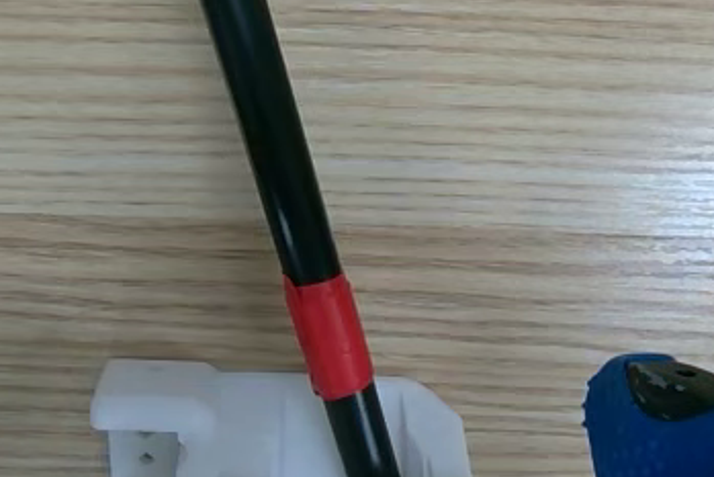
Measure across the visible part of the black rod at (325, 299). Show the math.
Actual span ~ 1.3 cm
Edge pixels: (288, 310), (351, 292)
Apparent span = sqrt((351 - 288)**2 + (310 - 292)**2) = 66 px
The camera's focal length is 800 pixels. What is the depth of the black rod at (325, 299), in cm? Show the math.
Distance from the camera = focal length * actual span / apparent span = 800 * 1.3 / 66 = 15.8 cm
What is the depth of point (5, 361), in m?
0.19
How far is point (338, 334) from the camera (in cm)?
16.2
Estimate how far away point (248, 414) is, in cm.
18.9
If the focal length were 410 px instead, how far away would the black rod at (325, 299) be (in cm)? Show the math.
Distance from the camera = focal length * actual span / apparent span = 410 * 1.3 / 66 = 8.1 cm
